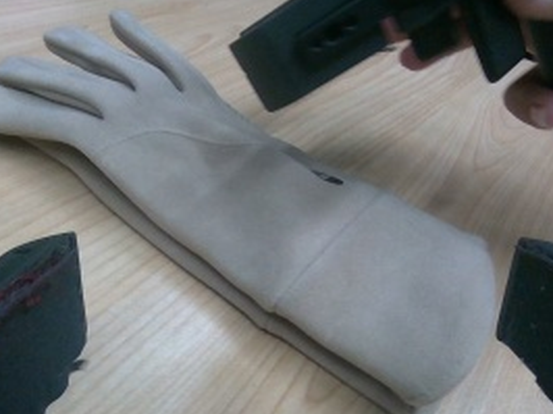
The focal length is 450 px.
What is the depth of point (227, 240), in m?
0.167
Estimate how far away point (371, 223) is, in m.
0.168
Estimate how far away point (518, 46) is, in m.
0.148
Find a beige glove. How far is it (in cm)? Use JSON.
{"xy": [354, 275], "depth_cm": 15.5}
